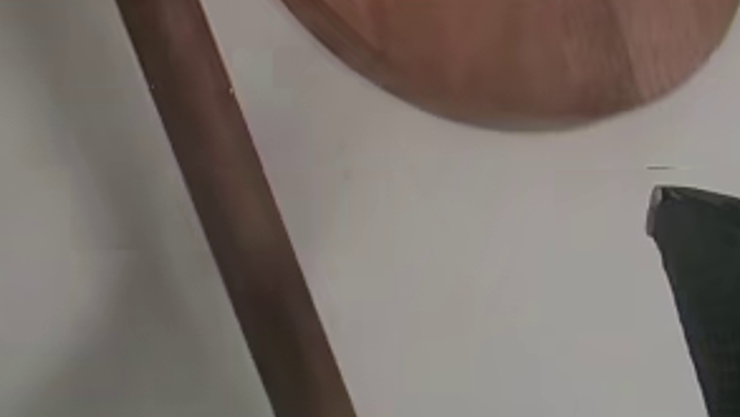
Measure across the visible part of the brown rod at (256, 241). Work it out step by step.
Real size ≈ 1.1 cm
Endpoints: (215, 257), (284, 231)
Size in the image = √((284 - 215)² + (257 - 231)²) = 74 px
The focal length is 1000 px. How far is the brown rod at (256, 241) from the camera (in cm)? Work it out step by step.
Depth = focal length × real size / size in the image = 1000 × 1.1 / 74 = 14.9 cm
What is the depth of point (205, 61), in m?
0.142
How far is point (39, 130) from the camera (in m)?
0.174
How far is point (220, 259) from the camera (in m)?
0.145
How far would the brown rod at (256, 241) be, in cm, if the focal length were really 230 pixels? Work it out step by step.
Depth = focal length × real size / size in the image = 230 × 1.1 / 74 = 3.4 cm
